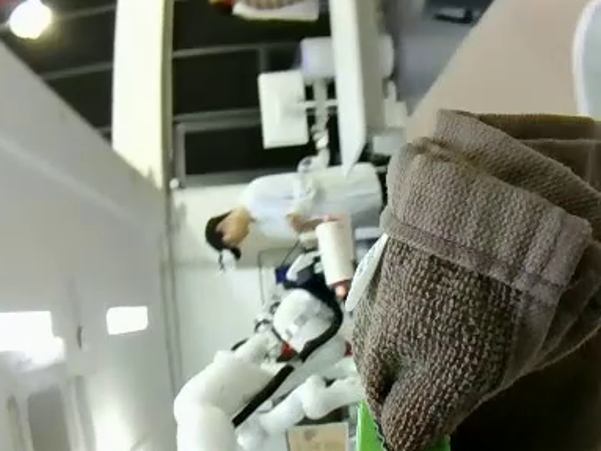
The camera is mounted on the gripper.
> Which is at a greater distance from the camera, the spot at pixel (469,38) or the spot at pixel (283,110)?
spot at pixel (283,110)
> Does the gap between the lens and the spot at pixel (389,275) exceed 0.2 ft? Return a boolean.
True
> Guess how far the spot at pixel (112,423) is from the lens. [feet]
12.7
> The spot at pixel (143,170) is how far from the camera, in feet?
18.7
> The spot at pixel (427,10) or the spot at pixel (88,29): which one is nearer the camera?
spot at pixel (427,10)
